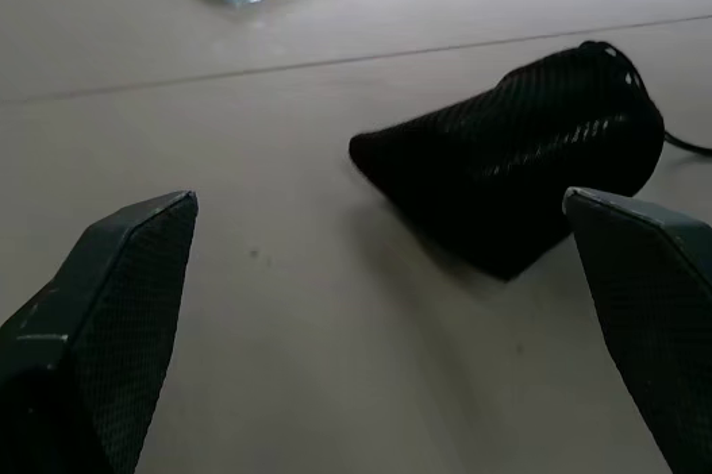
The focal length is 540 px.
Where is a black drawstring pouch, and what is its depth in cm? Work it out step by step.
Position in the image: (478, 172)
Endpoints: (408, 217), (659, 112)
Span in pixels = √((659 - 408)² + (217 - 112)²) = 272 px
True span ≈ 10.3 cm
Distance = focal length · true span / span in pixels = 540 · 10.3 / 272 = 20.4 cm
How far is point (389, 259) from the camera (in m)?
0.20
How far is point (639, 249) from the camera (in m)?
0.08
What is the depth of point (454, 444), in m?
0.14
